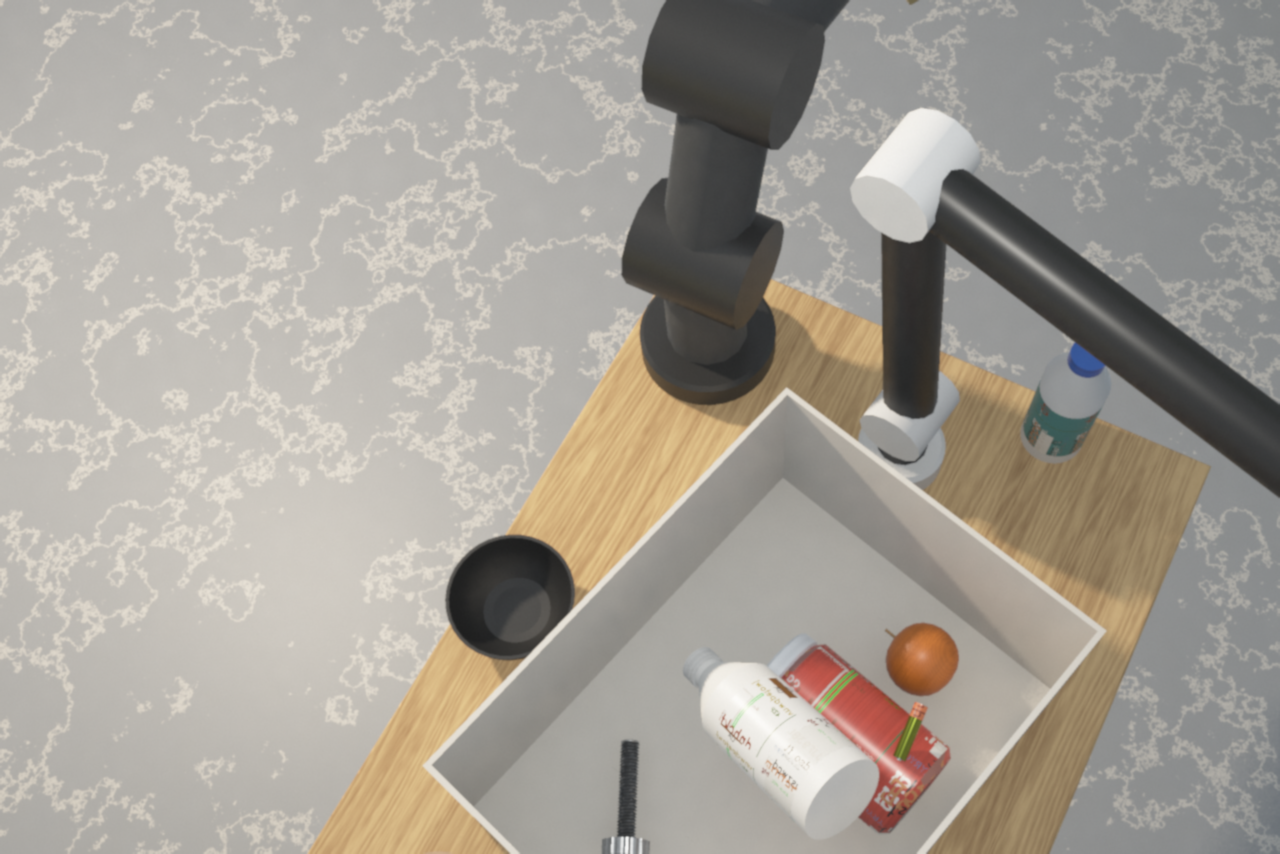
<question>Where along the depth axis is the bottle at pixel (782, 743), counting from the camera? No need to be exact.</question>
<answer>Approximately 978 millimetres</answer>
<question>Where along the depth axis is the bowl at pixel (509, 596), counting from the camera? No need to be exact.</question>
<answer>Approximately 1209 millimetres</answer>
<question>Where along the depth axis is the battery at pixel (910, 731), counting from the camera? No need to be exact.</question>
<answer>Approximately 1034 millimetres</answer>
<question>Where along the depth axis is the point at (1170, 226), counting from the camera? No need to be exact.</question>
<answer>Approximately 2147 millimetres</answer>
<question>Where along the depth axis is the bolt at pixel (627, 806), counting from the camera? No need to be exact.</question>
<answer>Approximately 1101 millimetres</answer>
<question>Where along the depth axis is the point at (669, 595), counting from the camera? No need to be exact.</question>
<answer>Approximately 1193 millimetres</answer>
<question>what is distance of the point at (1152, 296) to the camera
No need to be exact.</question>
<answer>Approximately 2097 millimetres</answer>
